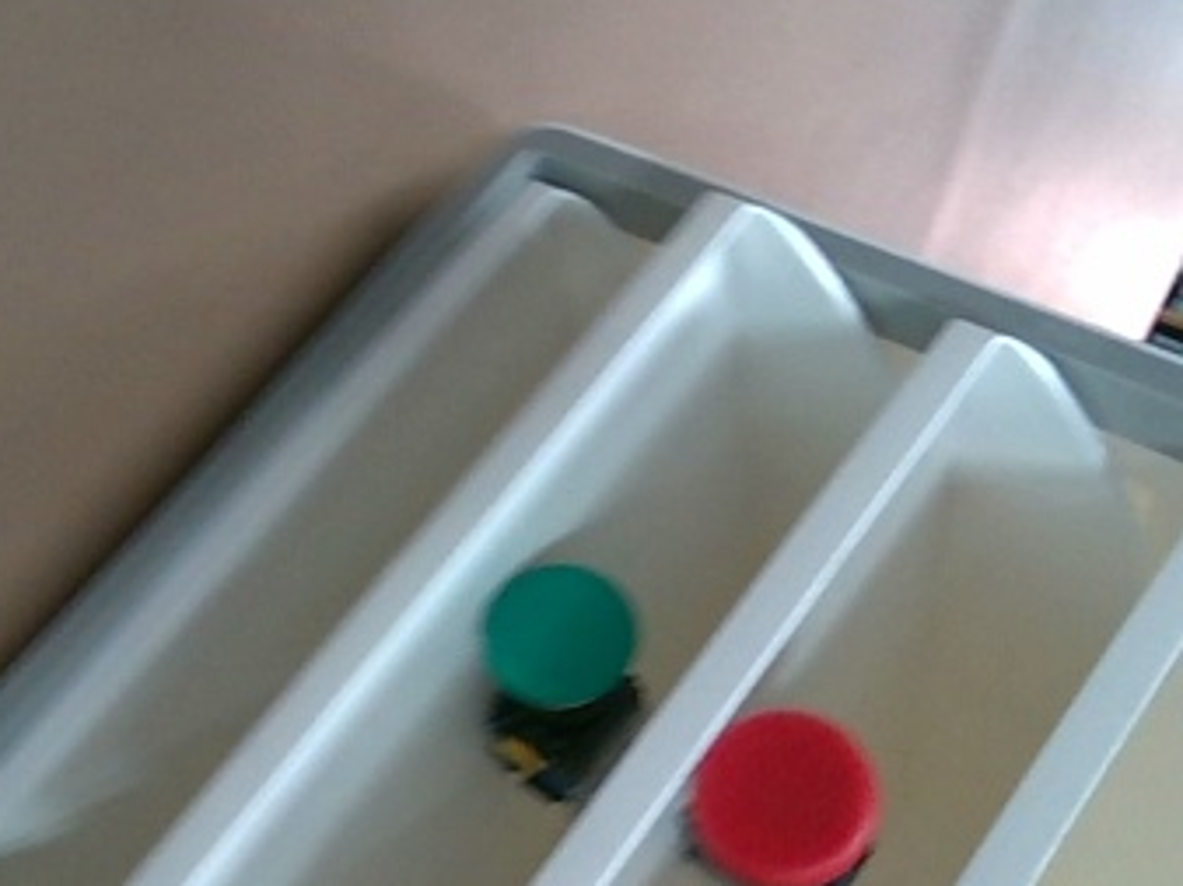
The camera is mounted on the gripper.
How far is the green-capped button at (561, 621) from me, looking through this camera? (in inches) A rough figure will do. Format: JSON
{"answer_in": 13}
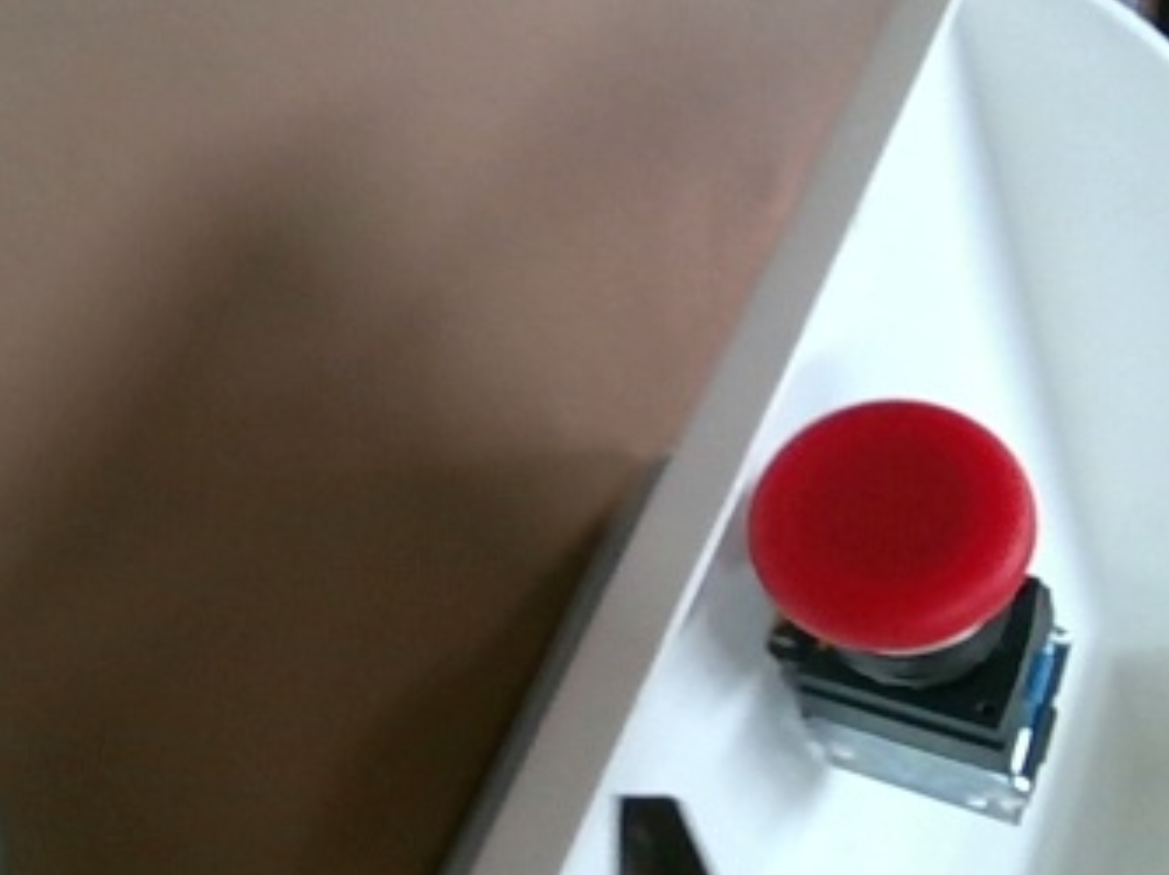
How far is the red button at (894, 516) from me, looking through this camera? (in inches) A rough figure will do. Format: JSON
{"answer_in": 7}
